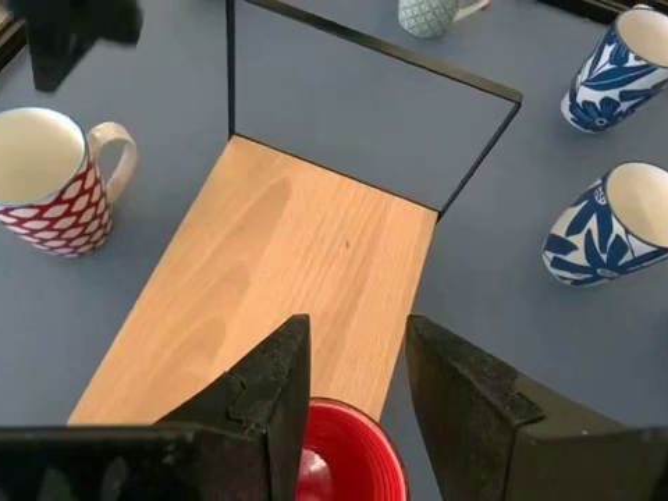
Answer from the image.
Question: Relative to the gripper in the camera image, which side does the white mug at pixel (25, 169) leave unoccupied, left or right?
(1) right
(2) left
Answer: (1) right

Question: If a caption for this image read 'the white mug at pixel (25, 169) is on the left, the blue-patterned mug at pixel (631, 223) is on the right', would the caption contain an error?
(1) no
(2) yes
Answer: (1) no

